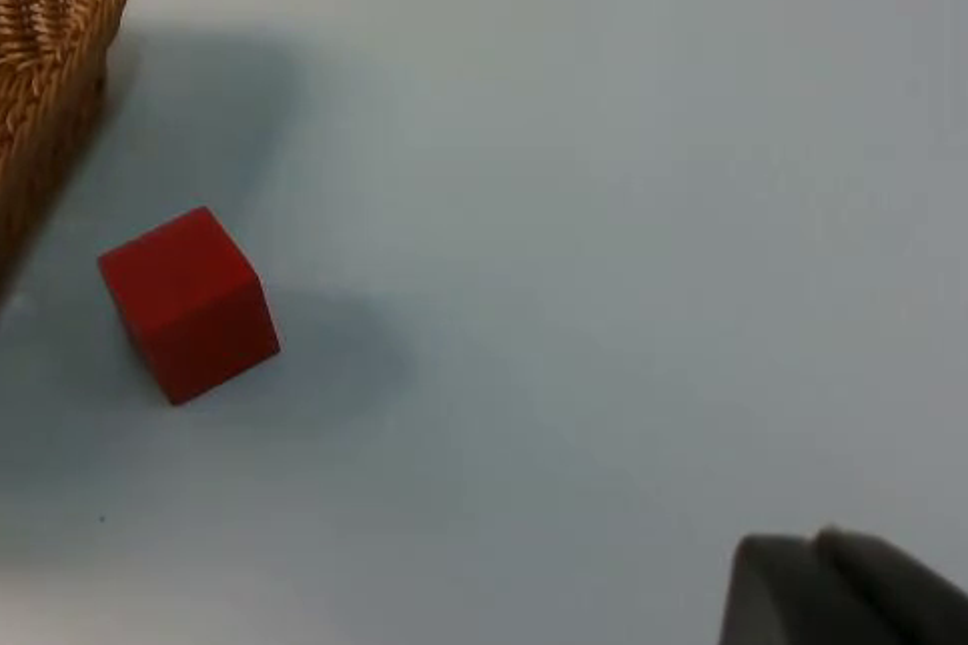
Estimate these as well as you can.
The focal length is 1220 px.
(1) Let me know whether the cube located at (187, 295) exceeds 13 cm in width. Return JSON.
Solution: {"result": false}
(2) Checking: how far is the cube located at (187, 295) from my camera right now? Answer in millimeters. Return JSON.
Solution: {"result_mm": 462}
